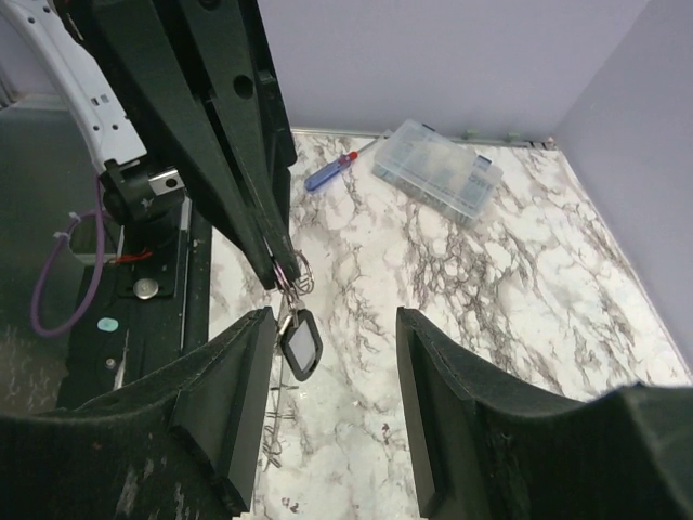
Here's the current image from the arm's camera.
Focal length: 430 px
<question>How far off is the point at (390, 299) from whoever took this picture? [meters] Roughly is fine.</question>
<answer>Estimated at 0.61 m.</answer>
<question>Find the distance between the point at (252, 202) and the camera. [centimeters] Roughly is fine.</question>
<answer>17 cm.</answer>
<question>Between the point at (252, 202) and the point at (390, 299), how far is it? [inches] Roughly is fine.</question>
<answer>About 18 in apart.</answer>
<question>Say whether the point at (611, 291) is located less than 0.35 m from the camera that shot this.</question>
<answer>No.</answer>
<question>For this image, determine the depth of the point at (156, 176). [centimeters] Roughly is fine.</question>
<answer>47 cm, roughly.</answer>
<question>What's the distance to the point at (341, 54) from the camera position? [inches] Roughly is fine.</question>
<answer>I'd estimate 28 in.</answer>
